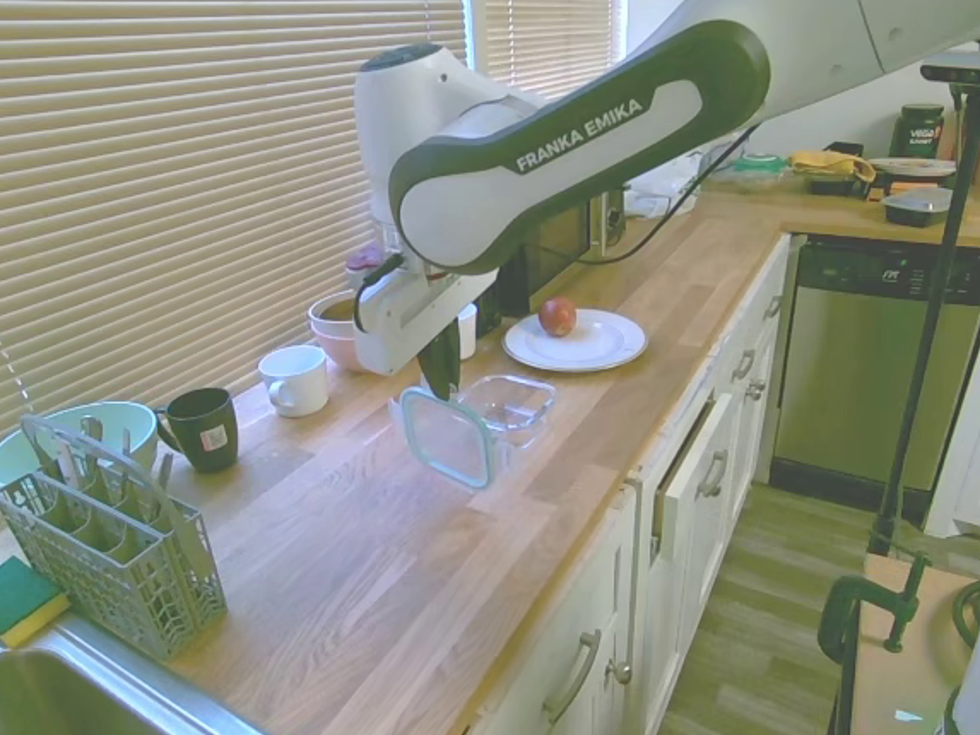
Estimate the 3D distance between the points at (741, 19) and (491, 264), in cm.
20.9
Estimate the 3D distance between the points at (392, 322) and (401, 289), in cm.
2.9
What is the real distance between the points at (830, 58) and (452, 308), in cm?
39.1
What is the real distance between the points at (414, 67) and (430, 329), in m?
0.237
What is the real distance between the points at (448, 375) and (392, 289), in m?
0.156
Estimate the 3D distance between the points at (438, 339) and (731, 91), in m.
0.382
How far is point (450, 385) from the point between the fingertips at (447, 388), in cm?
1.9
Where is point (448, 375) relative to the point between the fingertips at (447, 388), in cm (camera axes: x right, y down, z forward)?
0.3, -1.6, -2.8
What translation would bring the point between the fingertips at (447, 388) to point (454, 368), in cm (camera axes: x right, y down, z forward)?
0.9, -2.3, -2.2
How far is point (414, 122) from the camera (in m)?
0.525
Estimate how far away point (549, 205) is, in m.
0.432
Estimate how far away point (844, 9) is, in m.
0.354
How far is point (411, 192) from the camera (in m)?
0.454
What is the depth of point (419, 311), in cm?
62.6
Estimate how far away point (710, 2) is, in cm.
37.2
